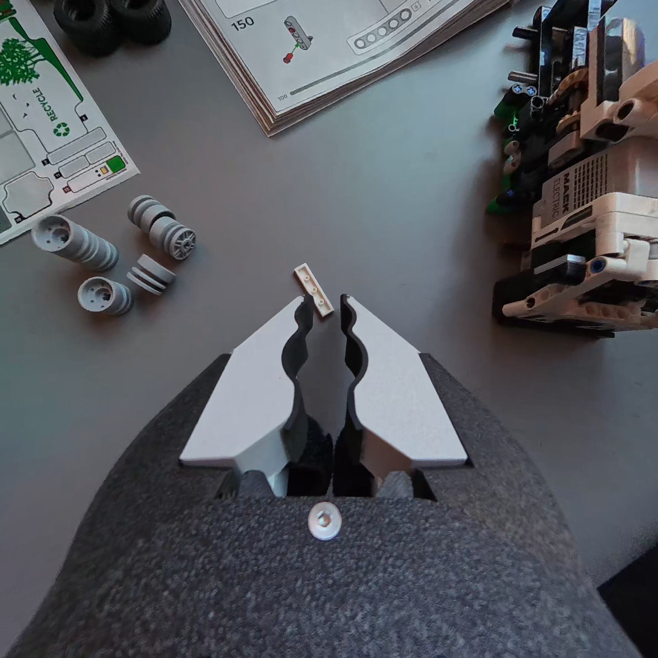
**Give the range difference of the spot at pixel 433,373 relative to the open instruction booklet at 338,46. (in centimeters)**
-8.2 centimetres

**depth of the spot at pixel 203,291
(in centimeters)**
15.5 centimetres

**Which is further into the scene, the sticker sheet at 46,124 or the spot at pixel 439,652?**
The sticker sheet at 46,124

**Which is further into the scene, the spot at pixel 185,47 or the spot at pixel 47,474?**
The spot at pixel 185,47

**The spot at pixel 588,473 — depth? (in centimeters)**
15.7 centimetres

